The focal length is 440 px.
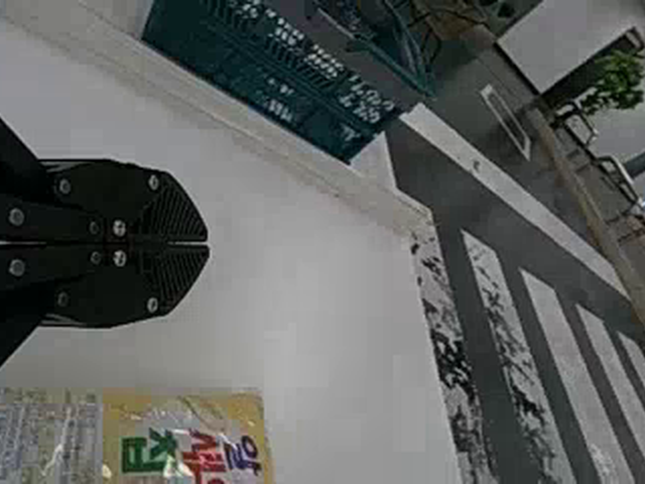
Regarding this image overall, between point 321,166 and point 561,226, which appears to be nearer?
point 321,166

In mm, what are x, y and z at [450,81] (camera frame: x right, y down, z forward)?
(1430, -1791, 4800)

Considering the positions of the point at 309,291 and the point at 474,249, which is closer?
the point at 309,291

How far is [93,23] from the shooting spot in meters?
0.395

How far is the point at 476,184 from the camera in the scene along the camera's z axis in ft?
11.534

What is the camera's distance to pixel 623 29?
293.25 inches

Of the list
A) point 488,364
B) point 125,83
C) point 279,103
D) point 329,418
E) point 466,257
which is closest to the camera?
point 329,418

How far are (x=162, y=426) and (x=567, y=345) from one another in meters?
3.410

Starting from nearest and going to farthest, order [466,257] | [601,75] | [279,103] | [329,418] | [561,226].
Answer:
[329,418] < [279,103] < [466,257] < [561,226] < [601,75]

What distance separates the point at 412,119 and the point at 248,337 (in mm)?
3171

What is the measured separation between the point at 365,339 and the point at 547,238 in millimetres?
4262

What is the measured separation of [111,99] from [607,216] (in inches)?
305.59

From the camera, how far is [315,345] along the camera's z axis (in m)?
0.416

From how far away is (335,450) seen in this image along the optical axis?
1.212ft

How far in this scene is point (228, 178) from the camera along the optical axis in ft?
1.505

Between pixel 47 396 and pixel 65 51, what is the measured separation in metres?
0.327

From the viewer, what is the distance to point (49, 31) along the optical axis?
1.293 ft

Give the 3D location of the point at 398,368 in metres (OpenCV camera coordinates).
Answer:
(0.084, 0.139, 0.479)

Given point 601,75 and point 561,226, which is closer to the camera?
point 561,226

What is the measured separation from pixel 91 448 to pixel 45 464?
0.019m

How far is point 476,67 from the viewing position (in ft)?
21.019

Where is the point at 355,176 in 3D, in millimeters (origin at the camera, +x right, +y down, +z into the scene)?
(43, -84, 561)

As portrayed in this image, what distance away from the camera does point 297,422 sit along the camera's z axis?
0.360 metres
